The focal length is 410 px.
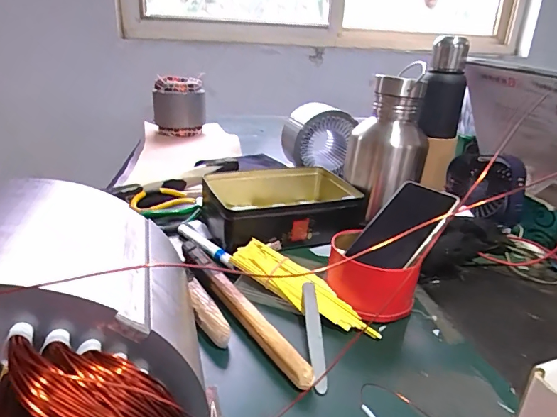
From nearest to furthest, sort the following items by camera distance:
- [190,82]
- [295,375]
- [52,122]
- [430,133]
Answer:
[295,375]
[430,133]
[190,82]
[52,122]

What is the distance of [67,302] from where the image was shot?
13.4 centimetres

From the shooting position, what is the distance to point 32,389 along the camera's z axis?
0.119 m

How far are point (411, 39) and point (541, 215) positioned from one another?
1428mm

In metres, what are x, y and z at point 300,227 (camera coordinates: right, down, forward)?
(0.031, 0.026, 0.566)

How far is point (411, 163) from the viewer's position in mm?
627

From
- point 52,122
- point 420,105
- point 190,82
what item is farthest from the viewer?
point 52,122

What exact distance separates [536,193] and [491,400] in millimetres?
446

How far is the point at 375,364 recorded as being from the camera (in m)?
0.393

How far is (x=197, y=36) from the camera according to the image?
5.760 feet

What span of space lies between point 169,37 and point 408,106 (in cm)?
148.9

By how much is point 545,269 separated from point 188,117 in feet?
3.194

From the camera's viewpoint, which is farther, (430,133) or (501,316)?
(430,133)

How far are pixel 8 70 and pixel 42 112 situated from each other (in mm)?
209

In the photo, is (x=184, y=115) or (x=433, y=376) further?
(x=184, y=115)

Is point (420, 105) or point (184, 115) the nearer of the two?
point (420, 105)

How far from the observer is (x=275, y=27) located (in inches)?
69.98

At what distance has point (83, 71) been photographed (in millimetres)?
1833

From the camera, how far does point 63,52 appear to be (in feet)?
5.926

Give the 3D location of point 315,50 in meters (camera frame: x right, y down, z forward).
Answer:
(0.161, -0.684, 1.774)

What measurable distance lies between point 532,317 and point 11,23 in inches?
83.95

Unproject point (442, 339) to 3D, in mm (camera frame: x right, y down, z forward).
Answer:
(171, 137, 429)

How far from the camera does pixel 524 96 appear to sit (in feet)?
2.196
